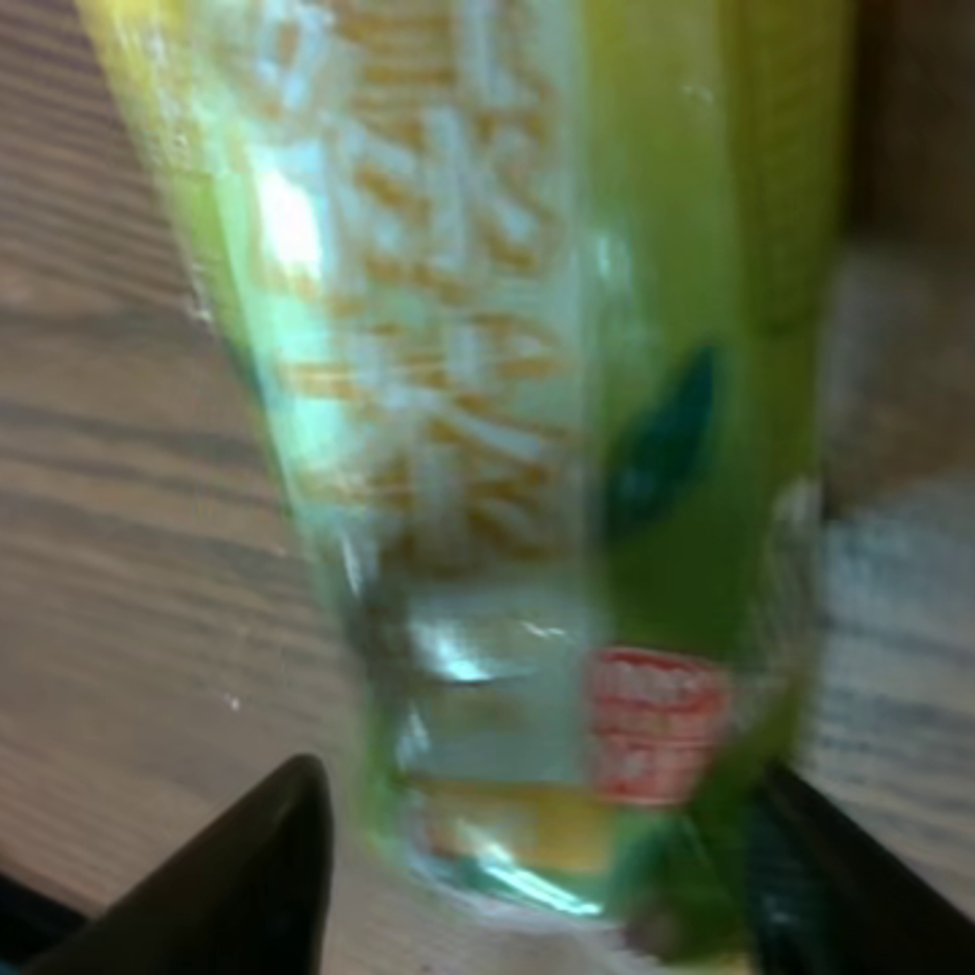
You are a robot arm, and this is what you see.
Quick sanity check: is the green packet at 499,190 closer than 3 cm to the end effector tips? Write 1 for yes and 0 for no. 0
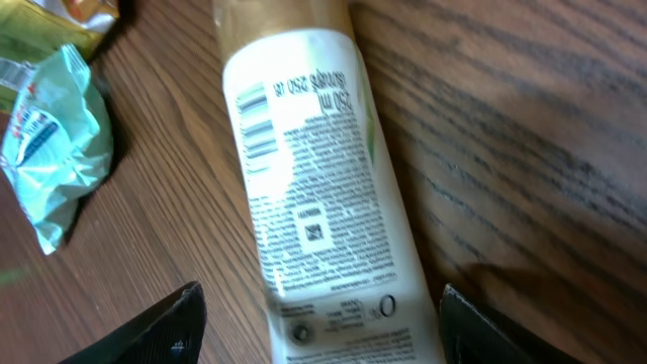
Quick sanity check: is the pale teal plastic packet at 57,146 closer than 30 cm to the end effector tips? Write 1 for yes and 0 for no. 1
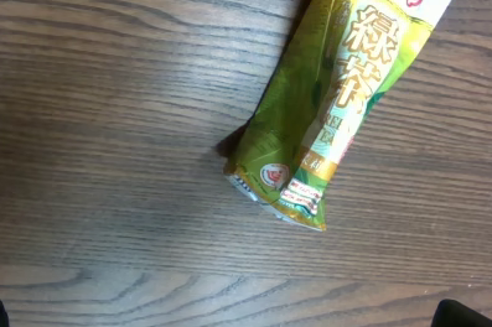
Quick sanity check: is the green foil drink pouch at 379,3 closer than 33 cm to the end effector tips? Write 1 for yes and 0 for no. 1
